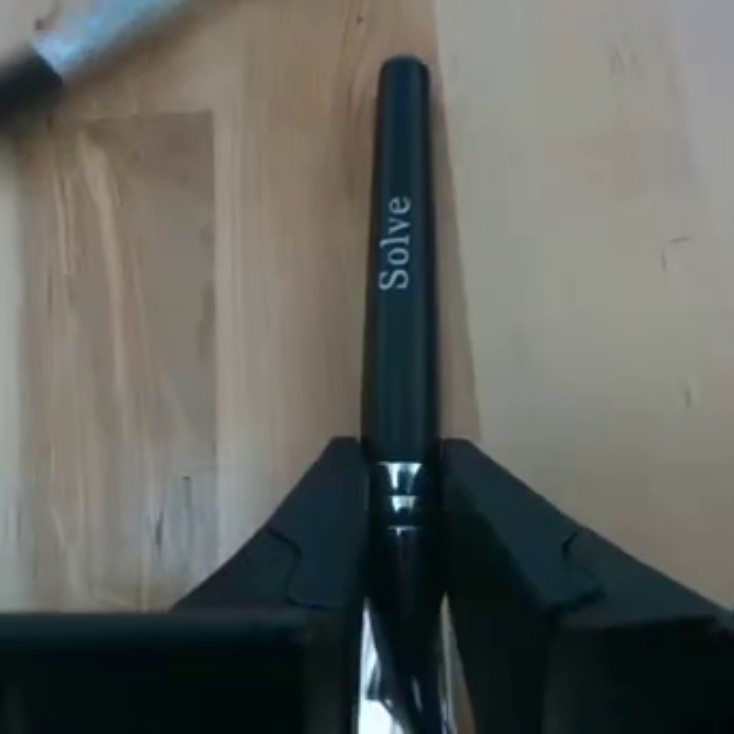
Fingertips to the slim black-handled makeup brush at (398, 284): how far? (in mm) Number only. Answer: 30
